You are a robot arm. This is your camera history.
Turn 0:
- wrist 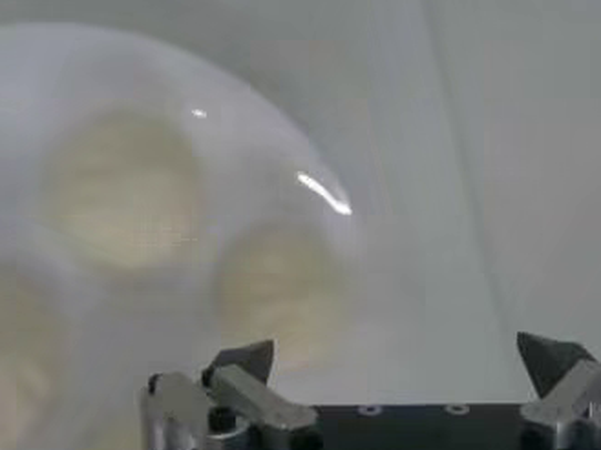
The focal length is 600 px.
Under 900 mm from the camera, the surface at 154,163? Yes.
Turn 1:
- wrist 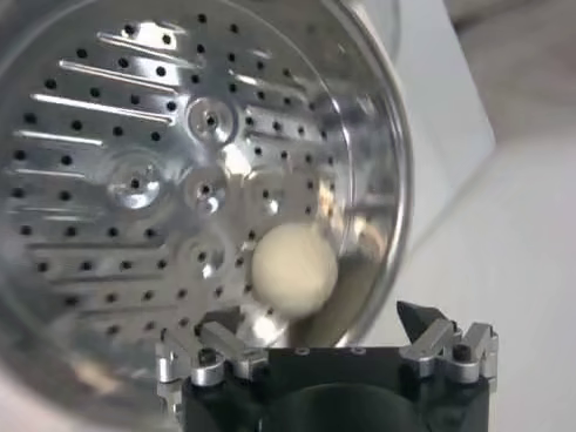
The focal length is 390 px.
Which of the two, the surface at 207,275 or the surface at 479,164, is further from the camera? The surface at 479,164.
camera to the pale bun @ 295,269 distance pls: 299 mm.
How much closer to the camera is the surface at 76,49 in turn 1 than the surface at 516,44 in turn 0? 239 mm.
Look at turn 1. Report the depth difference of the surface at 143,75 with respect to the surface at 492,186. -376 mm.
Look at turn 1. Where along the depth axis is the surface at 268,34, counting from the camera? 316 mm.
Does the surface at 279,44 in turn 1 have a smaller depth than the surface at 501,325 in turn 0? Yes.
